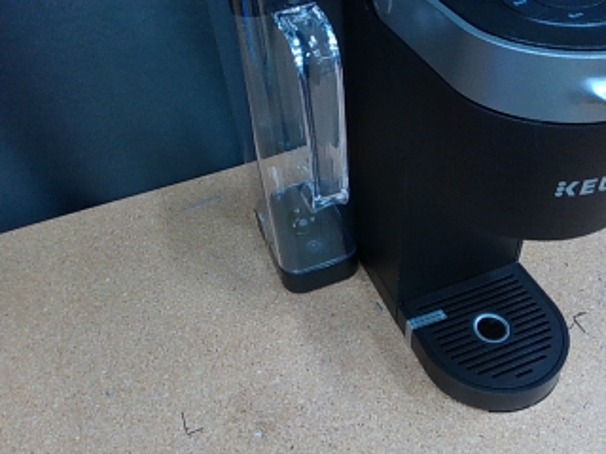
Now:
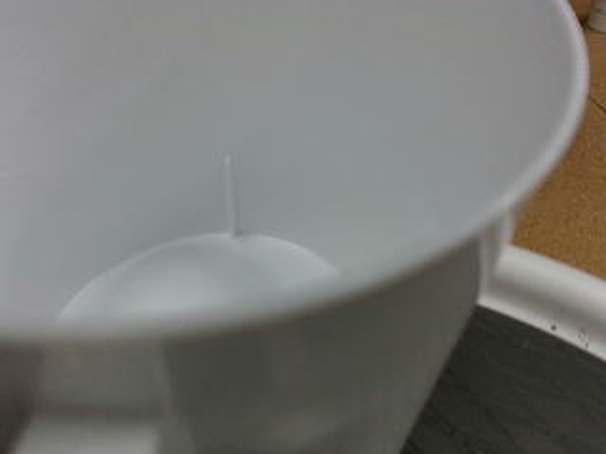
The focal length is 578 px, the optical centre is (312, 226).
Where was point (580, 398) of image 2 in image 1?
out of view
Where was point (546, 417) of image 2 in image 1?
out of view
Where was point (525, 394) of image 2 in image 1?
out of view
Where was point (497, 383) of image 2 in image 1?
out of view
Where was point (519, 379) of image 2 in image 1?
out of view
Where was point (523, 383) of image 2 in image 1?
out of view
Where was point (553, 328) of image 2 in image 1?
out of view
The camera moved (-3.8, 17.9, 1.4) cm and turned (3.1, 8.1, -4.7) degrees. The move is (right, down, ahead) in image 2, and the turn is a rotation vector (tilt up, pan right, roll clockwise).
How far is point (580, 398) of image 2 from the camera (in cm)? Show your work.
In image 1: out of view, so can't triangulate
Depth: about 13.8 cm
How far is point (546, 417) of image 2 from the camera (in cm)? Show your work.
In image 1: out of view, so can't triangulate
Depth: about 13.4 cm
